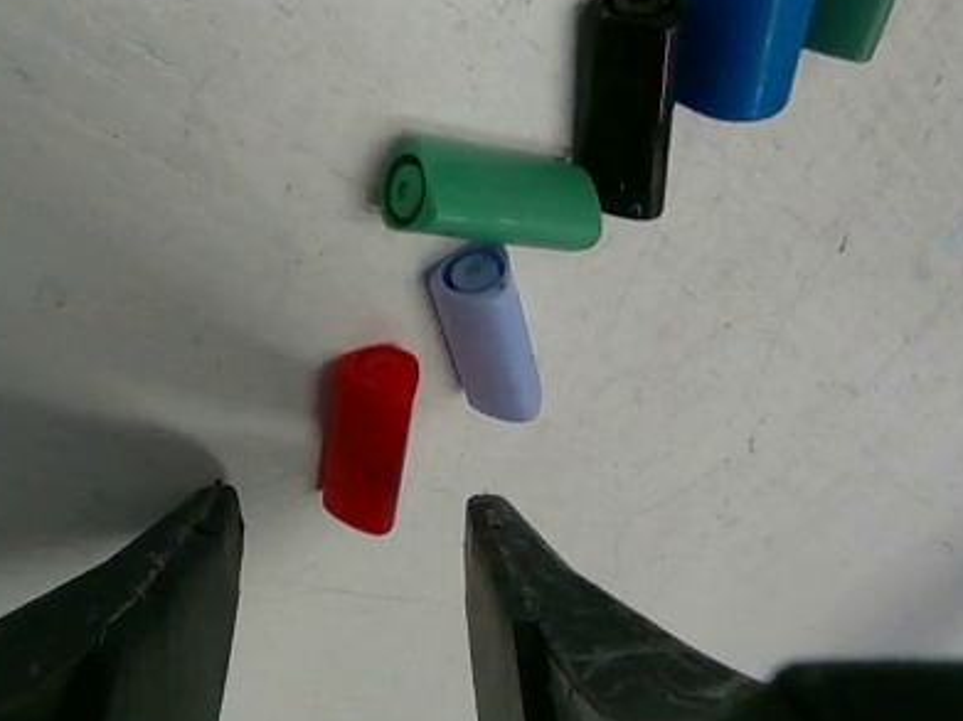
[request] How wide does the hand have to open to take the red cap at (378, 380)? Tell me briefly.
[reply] Something like 1.2 centimeters.
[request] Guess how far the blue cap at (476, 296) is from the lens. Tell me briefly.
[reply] The camera is 13.6 centimeters from the blue cap at (476, 296).
